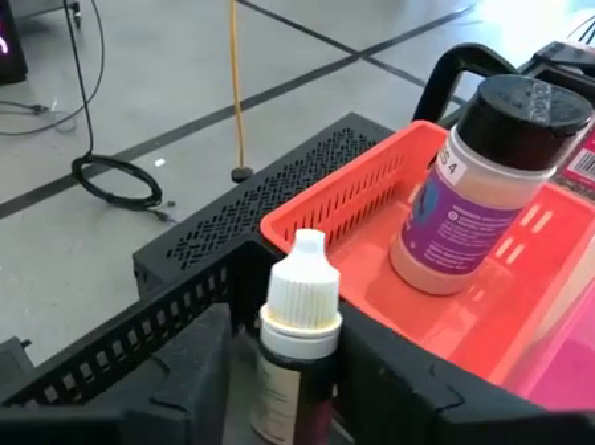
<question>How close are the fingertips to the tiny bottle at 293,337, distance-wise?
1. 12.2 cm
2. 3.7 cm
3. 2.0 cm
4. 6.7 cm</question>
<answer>3</answer>
